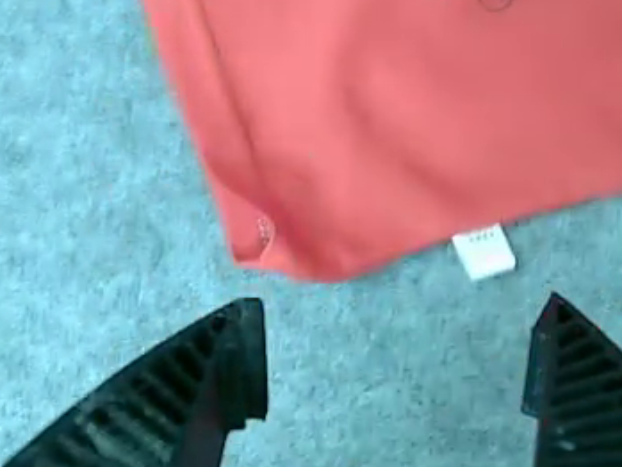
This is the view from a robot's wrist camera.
distance the spot at pixel (x=305, y=113) to the small white label @ (x=483, y=252)	72mm
distance from camera to the small white label @ (x=483, y=252)	259mm
the spot at pixel (x=305, y=113) depth estimate	243mm
range to the spot at pixel (x=337, y=82)	241mm
